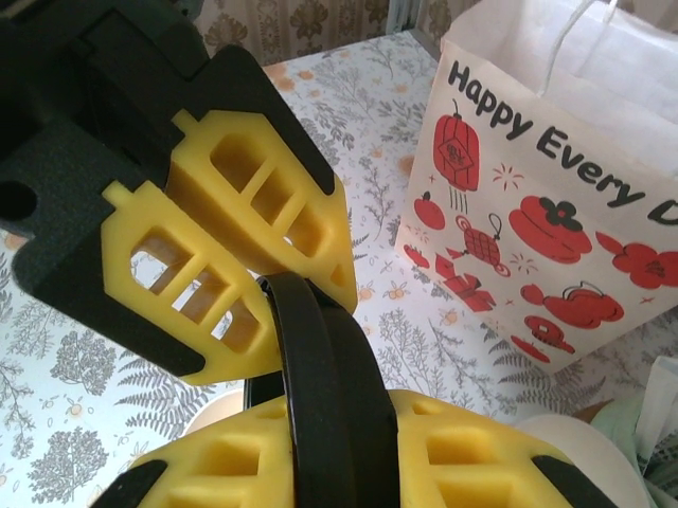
> Checking: how far is the spot at pixel (66, 488) from my camera right now?
About 0.349 m
> Checking: how far is the round black lid located at (318, 340) from my camera right now?
About 0.077 m
> Checking: how far is the spot at pixel (466, 391) from my camera right now?
About 0.405 m
> Checking: how far is the spot at pixel (635, 251) from my camera right now?
About 0.244 m
> Checking: how far is the white printed paper bag located at (551, 189) from my camera right now?
About 0.259 m
> Checking: how far is the spot at pixel (313, 250) from my camera right now?
About 0.103 m
> Compute the depth of the spot at pixel (82, 265) in camera coordinates.
About 0.067 m
